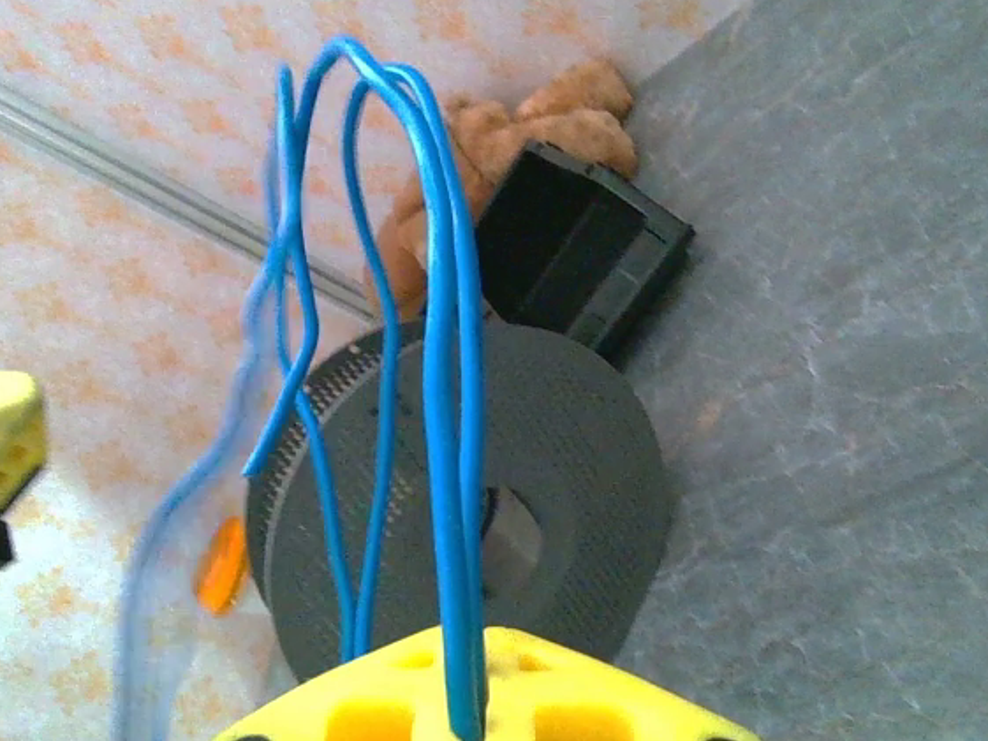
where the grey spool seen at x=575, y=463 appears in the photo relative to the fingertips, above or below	Above.
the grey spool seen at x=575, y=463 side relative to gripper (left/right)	Right.
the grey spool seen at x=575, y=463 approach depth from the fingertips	0.21 m.
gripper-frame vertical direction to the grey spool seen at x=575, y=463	Down.
